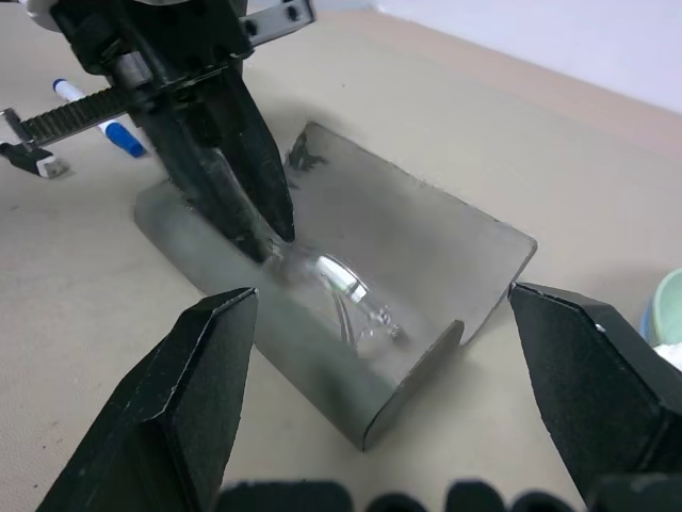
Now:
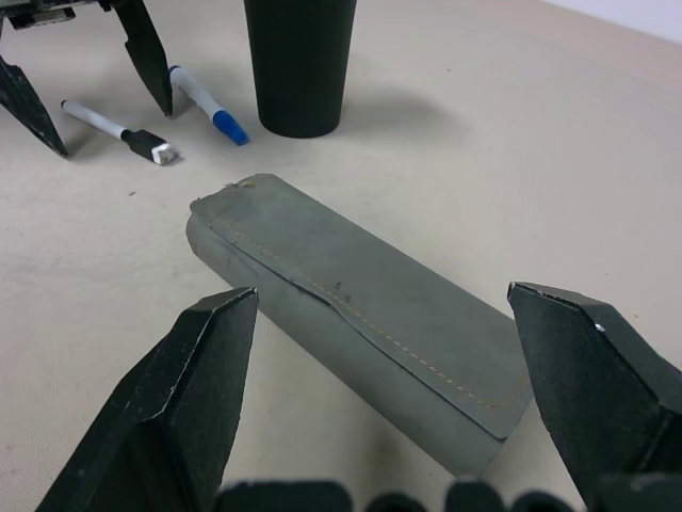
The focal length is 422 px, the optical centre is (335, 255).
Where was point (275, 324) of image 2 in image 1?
hidden
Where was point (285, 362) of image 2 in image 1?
hidden
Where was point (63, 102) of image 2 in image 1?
out of view
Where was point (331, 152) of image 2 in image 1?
hidden
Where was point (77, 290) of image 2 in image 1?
out of view
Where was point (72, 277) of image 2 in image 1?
out of view
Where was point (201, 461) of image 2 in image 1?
on the gripper
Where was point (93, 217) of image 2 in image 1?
out of view
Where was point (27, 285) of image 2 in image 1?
out of view
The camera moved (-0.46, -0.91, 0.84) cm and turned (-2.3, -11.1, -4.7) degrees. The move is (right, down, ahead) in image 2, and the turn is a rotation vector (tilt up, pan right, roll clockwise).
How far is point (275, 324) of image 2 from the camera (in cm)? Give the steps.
Match in image 1: hidden, so can't triangulate
Depth ≈ 15.2 cm
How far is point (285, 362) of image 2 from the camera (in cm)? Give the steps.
Match in image 1: hidden, so can't triangulate
Depth ≈ 14.1 cm
